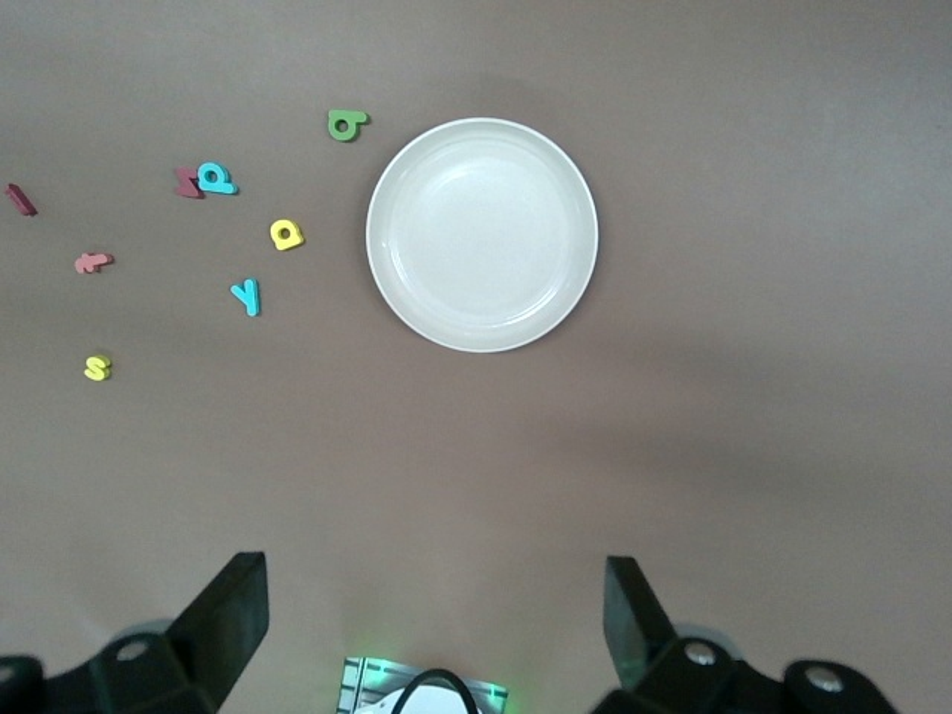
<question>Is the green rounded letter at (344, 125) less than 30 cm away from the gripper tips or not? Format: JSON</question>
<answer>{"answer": false}</answer>
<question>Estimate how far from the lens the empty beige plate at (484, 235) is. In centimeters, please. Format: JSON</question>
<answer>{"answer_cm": 51.1}</answer>
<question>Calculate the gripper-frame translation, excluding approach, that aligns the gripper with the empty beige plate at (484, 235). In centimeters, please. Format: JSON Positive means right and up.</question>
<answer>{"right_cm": 1.8, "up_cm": 12.8}</answer>
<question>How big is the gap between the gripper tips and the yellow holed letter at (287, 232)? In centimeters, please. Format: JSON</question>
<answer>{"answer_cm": 43.4}</answer>
